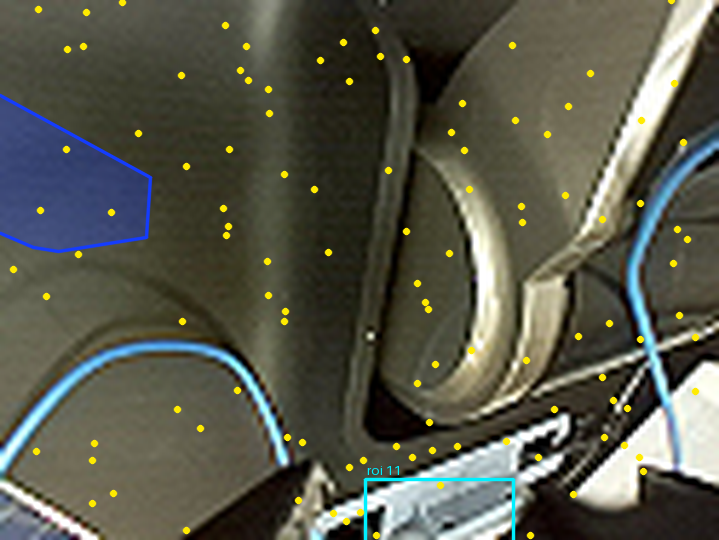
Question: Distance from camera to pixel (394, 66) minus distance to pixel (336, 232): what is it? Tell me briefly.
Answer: Roughly -28 millimetres.

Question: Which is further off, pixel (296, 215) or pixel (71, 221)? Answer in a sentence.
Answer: It's pixel (296, 215).

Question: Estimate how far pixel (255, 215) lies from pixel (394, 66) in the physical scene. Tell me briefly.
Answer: Around 76 millimetres.

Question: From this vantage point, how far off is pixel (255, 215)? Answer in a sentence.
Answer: The depth is 201 millimetres.

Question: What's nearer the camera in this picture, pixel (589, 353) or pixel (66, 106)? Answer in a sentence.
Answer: The closer one is pixel (66, 106).

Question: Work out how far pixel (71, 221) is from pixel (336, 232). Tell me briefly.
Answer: Around 89 millimetres.

